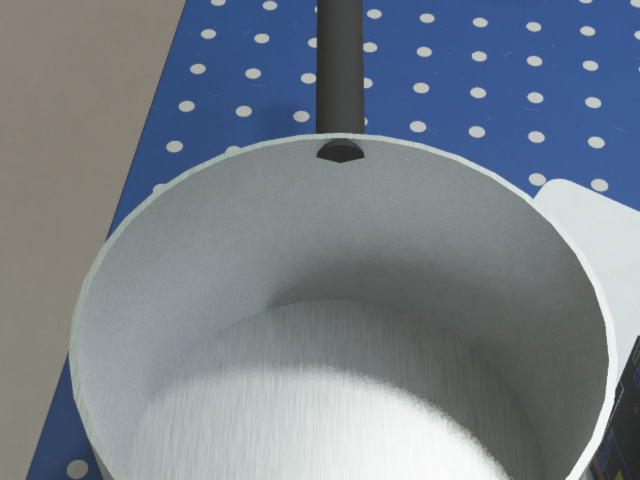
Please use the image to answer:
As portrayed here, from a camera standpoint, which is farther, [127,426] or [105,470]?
[127,426]

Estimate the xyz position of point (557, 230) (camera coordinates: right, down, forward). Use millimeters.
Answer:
(95, -4, 413)

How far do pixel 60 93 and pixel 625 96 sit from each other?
1.465 meters

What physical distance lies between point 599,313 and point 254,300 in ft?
0.609

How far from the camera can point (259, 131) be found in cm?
61.5

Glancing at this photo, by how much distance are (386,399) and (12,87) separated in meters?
1.609

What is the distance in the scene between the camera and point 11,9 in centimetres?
209.1

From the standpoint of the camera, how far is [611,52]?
0.666 metres

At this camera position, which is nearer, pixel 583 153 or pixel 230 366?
pixel 230 366

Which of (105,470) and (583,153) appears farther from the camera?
(583,153)

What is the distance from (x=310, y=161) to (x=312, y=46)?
230 mm

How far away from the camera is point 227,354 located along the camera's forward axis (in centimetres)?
50.6

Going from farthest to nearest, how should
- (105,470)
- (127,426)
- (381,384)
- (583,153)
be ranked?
(583,153) → (381,384) → (127,426) → (105,470)

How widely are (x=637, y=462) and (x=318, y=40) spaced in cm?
23.3

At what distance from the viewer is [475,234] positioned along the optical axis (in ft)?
1.508

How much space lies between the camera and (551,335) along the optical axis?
442 mm

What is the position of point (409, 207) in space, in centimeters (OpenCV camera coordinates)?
(4.1, -1.5, 47.0)

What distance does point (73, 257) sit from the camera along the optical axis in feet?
5.483

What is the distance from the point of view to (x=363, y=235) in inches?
19.33

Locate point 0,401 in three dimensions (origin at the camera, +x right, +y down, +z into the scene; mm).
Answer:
(-461, 233, 1495)

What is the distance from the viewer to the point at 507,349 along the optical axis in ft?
1.592

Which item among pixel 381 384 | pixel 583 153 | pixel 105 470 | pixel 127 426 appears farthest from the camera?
pixel 583 153

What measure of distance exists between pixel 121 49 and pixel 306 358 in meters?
1.611
